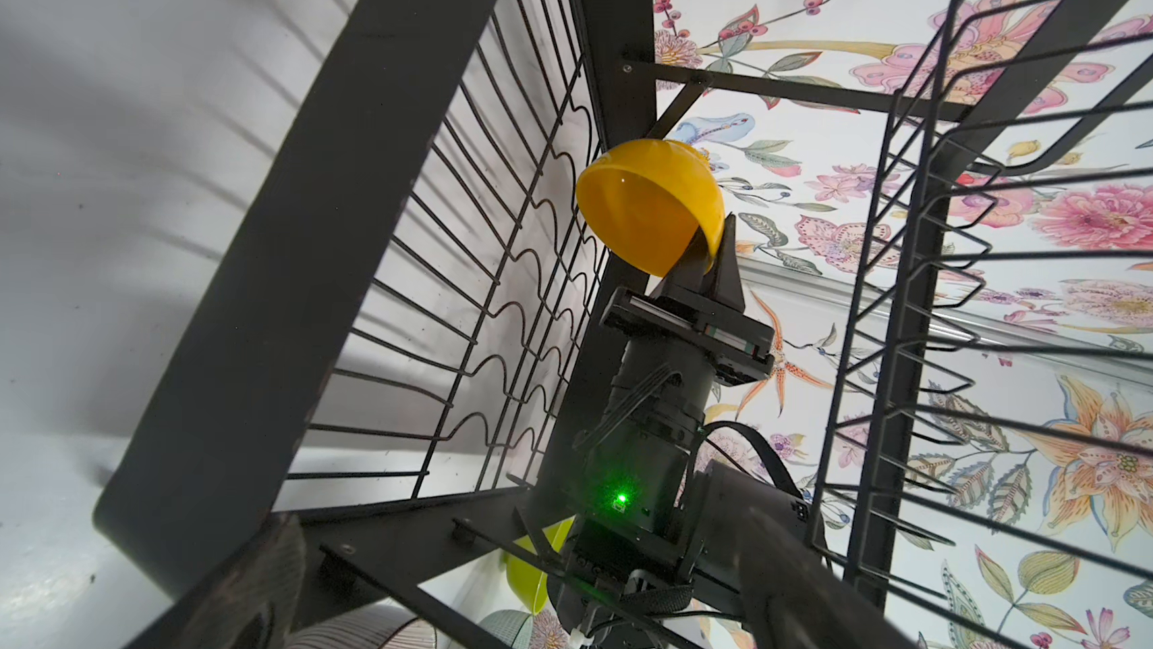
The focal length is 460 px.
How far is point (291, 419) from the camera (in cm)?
9.6
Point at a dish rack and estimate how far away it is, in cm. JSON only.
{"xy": [543, 64], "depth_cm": 23.6}
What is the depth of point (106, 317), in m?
0.120
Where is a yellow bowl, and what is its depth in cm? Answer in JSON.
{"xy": [637, 221], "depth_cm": 35.1}
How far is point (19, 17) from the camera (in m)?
0.093
